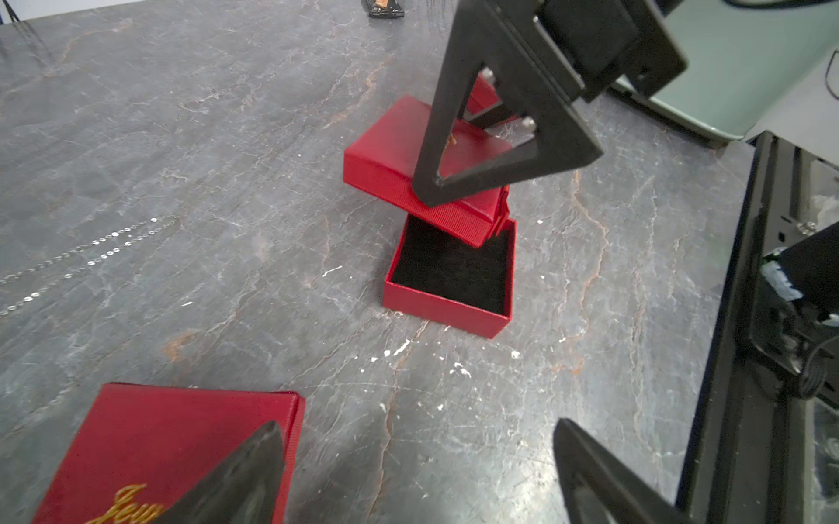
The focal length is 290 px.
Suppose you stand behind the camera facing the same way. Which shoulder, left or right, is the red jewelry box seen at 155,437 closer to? left
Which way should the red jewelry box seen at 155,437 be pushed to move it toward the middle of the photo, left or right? right
